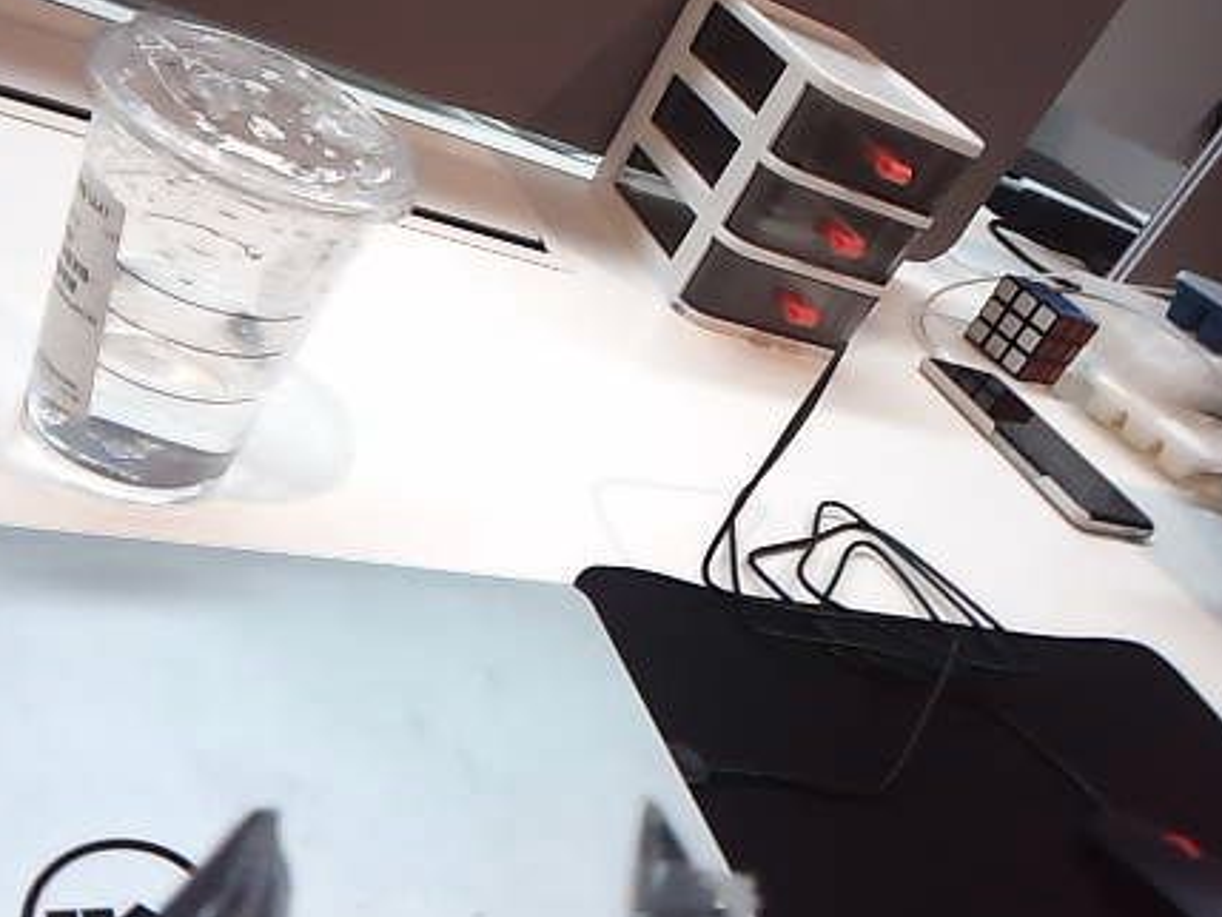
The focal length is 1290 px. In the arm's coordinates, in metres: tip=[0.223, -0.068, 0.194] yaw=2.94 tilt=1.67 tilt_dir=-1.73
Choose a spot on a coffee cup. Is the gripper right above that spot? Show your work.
Coffee cup: at (206, 289)
Where the gripper would land: below the image
Error right in the image ≈ -0.063 m
Error up in the image ≈ 0.245 m
Image right, in the arm's axes = (cos(yaw), sin(yaw)) = (cos(2.94), sin(2.94)) = (-0.980, 0.200)
Image up, in the arm's axes = (-sin(yaw), cos(yaw)) = (-0.200, -0.980)
Move = error right * image right + error up * image up = -0.063 * (-0.980, 0.200) + 0.245 * (-0.200, -0.980) = (0.013, -0.253) m
Goal = tip + move = (0.223, -0.068) + (0.013, -0.253) = (0.236, -0.321) m
Length of the move = sqrt(0.013^2 + (-0.253)^2) = 0.253 m
Lined up (within 0.02 m)? 0.253 >= 0.02, so no
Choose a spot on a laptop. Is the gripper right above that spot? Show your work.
Laptop: at (78, 798)
Where the gripper would land: below the image
Error right in the image ≈ -0.037 m
Error up in the image ≈ 0.138 m
Image right, in the arm's axes = (cos(yaw), sin(yaw)) = (cos(2.94), sin(2.94)) = (-0.980, 0.200)
Image up, in the arm's axes = (-sin(yaw), cos(yaw)) = (-0.200, -0.980)
Move = error right * image right + error up * image up = -0.037 * (-0.980, 0.200) + 0.138 * (-0.200, -0.980) = (0.009, -0.143) m
Goal = tip + move = (0.223, -0.068) + (0.009, -0.143) = (0.232, -0.211) m
Length of the move = sqrt(0.009^2 + (-0.143)^2) = 0.143 m
Lined up (within 0.02 m)? 0.143 >= 0.02, so no
